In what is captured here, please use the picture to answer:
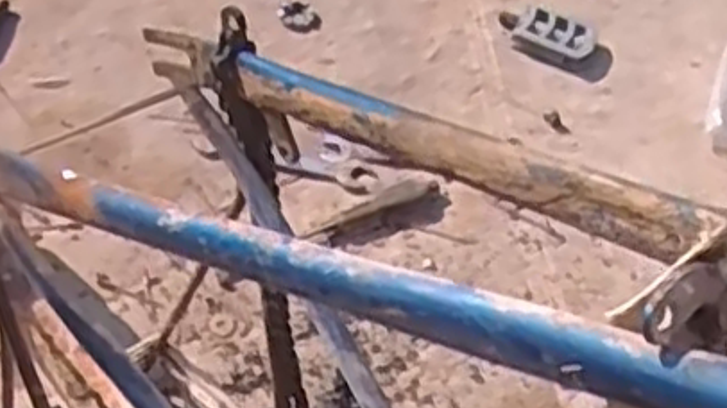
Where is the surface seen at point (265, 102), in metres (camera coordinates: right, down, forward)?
(-0.046, -0.048, 0.513)

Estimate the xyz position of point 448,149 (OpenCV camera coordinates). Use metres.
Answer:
(0.032, -0.021, 0.411)

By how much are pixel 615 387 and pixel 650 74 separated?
96.7 cm

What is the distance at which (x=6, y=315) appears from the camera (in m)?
0.540

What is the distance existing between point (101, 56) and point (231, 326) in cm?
34.7

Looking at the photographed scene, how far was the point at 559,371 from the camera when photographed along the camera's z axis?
29.8 centimetres

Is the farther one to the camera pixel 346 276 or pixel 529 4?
pixel 529 4

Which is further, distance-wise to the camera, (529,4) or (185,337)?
(529,4)

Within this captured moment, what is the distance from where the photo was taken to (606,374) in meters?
0.290

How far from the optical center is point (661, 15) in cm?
126.2

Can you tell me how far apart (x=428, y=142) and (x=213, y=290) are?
56.7cm

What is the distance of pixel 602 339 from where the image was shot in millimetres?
292

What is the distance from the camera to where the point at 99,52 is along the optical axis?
1.116 m

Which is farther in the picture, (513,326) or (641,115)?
(641,115)

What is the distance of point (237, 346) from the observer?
0.946m

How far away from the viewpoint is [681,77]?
1.200m

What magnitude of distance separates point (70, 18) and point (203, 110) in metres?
0.654

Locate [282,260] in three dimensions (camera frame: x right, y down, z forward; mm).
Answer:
(-28, 19, 363)

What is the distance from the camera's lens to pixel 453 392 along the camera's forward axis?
0.930m

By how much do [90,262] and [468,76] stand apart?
17.83 inches

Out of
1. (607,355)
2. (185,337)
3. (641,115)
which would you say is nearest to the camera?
(607,355)

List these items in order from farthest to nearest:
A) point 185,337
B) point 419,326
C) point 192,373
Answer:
point 185,337 → point 192,373 → point 419,326

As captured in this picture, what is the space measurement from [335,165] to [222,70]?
53.9 cm
